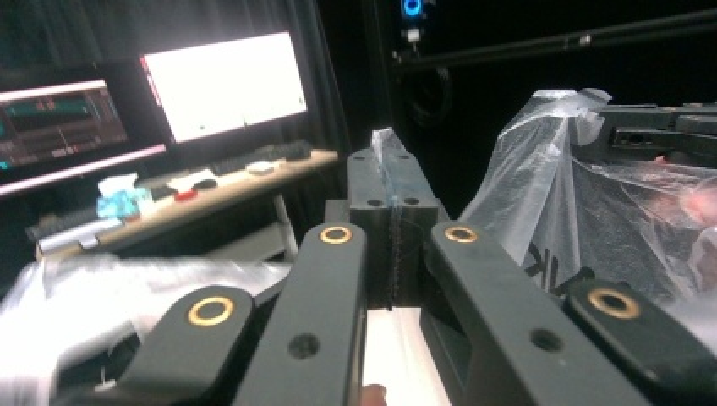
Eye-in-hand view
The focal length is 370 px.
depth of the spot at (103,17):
1.48 m
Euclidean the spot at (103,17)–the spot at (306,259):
1.91 m
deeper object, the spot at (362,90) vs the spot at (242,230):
the spot at (242,230)
